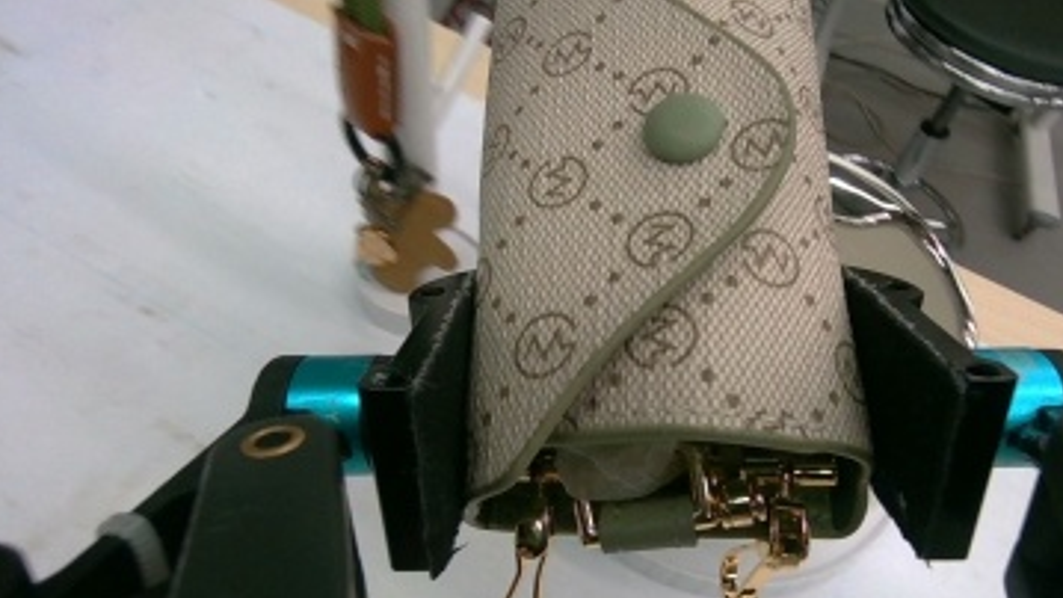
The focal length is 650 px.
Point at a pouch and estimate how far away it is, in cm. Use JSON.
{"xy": [652, 220], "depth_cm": 9.2}
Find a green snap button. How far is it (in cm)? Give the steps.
Pixel: (685, 131)
Endpoints: (646, 116), (719, 140)
Span in pixels = √((719 − 646)² + (140 − 116)²) = 77 px
Physical span ≈ 1.1 cm
Distance from the camera = focal length × physical span / span in pixels = 650 × 1.1 / 77 = 9.3 cm
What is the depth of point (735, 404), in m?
0.084
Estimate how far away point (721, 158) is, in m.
0.093
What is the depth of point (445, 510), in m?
0.086
